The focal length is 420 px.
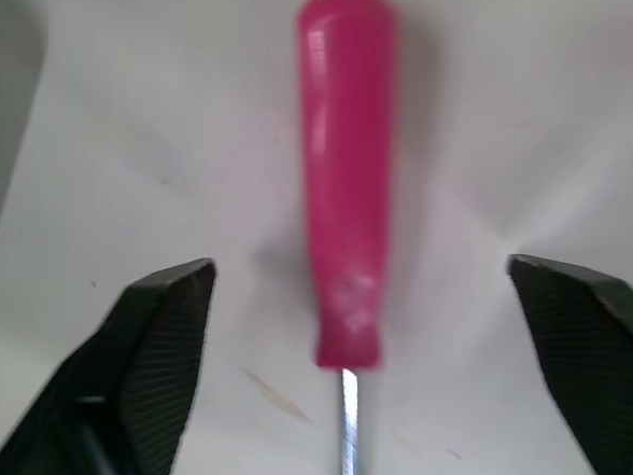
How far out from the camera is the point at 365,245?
0.295 ft

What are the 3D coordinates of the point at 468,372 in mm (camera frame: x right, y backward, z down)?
(43, -117, 38)

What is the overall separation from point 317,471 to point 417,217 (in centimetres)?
9.3

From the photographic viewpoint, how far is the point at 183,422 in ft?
0.258

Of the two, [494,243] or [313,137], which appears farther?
[494,243]

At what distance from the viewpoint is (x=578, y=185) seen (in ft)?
0.333

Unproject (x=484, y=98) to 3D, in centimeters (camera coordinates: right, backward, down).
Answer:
(3.9, -9.6, -3.2)

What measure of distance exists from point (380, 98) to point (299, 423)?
102 millimetres

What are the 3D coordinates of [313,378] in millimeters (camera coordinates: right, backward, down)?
(-1, -126, 42)

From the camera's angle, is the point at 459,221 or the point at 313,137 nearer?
the point at 313,137

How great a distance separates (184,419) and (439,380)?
7.4cm

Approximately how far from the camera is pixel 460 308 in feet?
0.372

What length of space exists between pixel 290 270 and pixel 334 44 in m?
0.060

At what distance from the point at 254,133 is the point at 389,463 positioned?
11.2 cm

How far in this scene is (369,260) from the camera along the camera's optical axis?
92mm

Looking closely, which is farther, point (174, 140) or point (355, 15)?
point (174, 140)

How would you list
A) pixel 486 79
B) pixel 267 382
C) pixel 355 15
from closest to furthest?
pixel 355 15 < pixel 486 79 < pixel 267 382

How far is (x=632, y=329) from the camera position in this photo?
6.1cm

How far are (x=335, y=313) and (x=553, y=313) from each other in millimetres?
46

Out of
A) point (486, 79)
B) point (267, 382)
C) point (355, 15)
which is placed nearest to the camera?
point (355, 15)

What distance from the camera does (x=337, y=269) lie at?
93mm

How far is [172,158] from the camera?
0.110 metres

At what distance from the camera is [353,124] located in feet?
0.268
